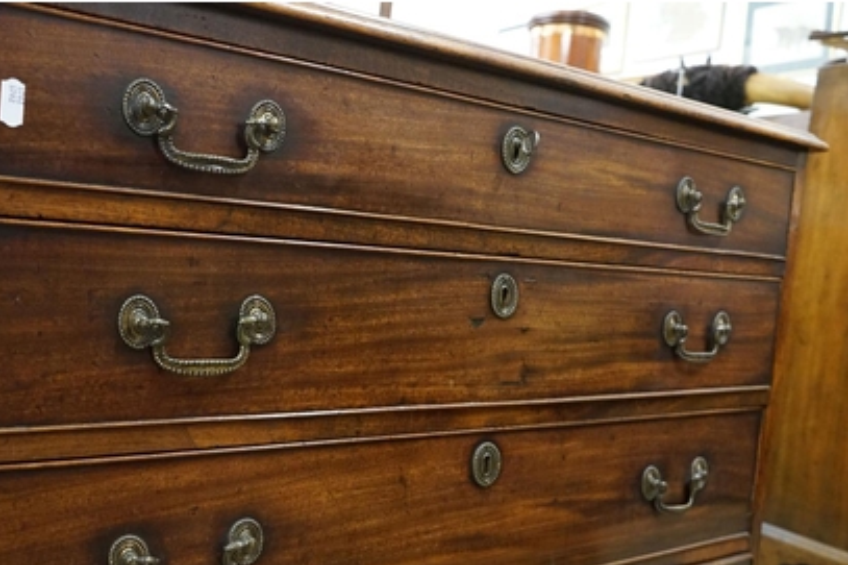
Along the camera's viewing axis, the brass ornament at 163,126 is 91.3 cm out.
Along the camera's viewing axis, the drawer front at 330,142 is 99.7 cm out.
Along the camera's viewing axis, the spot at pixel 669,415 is 129.5 cm out.
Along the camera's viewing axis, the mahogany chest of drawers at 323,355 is 102.0 cm out.
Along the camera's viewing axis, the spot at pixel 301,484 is 102.4 cm out.
